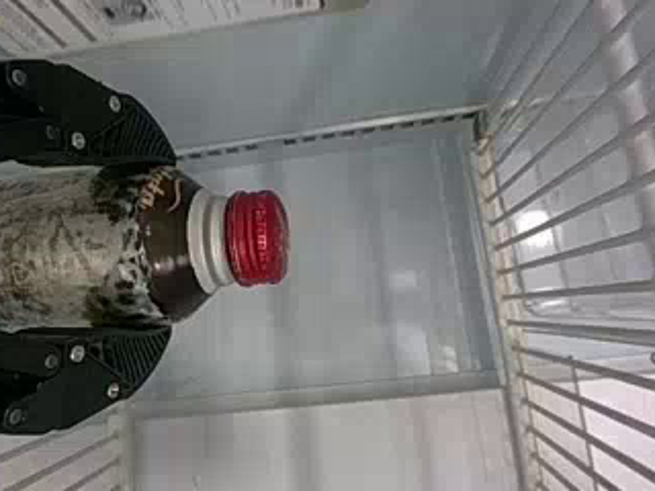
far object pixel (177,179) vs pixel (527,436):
pixel (527,436)
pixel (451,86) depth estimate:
27 cm
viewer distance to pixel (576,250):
20 cm
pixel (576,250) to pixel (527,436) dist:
15 cm
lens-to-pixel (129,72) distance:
22 cm
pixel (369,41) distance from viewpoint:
22 cm
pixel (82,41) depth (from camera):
19 cm
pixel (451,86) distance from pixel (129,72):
18 cm
